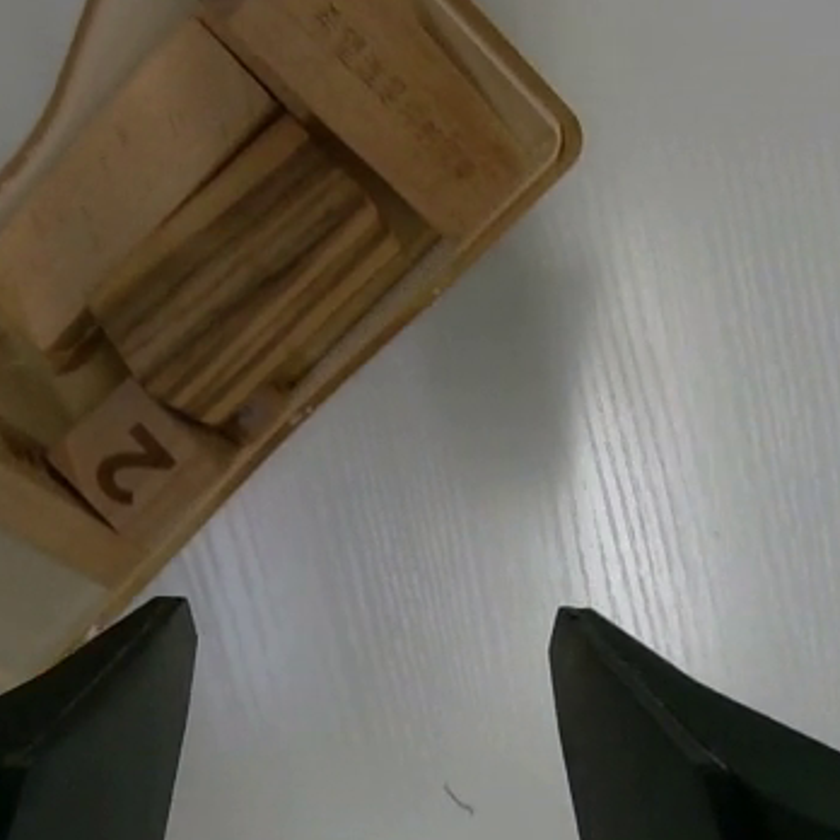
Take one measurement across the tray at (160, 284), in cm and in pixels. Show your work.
Real size ≈ 7.6 cm
Edges: (22, 147), (299, 423)
Apparent size = √((299 − 22)² + (423 − 147)²) = 391 px
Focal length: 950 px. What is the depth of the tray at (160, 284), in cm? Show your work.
Depth = focal length × real size ÷ apparent size = 950 × 7.6 ÷ 391 = 18.5 cm
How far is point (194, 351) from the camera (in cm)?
18.8
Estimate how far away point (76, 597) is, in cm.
21.3
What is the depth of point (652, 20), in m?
0.20
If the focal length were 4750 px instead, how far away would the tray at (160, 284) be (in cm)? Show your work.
Depth = focal length × real size ÷ apparent size = 4750 × 7.6 ÷ 391 = 92.3 cm
